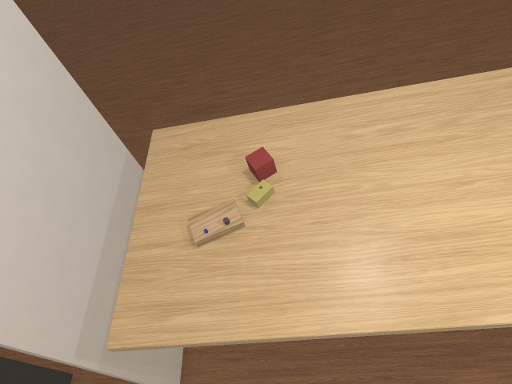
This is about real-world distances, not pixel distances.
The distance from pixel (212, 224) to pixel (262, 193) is 15 centimetres.
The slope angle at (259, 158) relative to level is 0 deg.
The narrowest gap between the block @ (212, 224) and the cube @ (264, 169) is 9 centimetres.
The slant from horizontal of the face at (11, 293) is 90 deg.
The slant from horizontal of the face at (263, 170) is 89 deg.
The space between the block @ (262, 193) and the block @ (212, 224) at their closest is 3 centimetres.
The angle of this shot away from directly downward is 37 deg.
